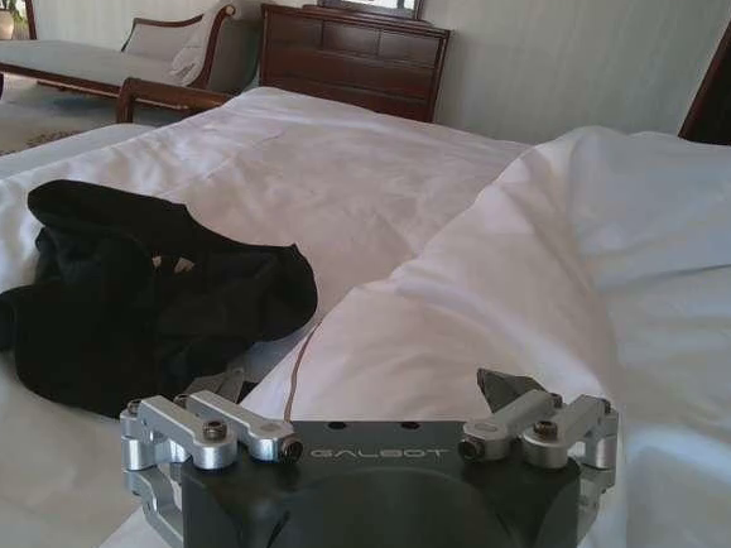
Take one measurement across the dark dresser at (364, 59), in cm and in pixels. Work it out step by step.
Physical span ≈ 113.5 cm
Edge pixels: (263, 40), (441, 75)
Span in pixels = √((441 - 263)² + (75 - 40)²) = 181 px
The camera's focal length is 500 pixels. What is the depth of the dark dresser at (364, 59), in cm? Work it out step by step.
Distance from the camera = focal length · physical span / span in pixels = 500 · 113.5 / 181 = 313.5 cm
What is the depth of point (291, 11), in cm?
298.6
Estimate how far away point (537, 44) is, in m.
3.148
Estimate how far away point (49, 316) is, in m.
0.446
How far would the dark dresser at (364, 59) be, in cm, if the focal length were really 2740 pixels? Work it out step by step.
Distance from the camera = focal length · physical span / span in pixels = 2740 · 113.5 / 181 = 1718.2 cm
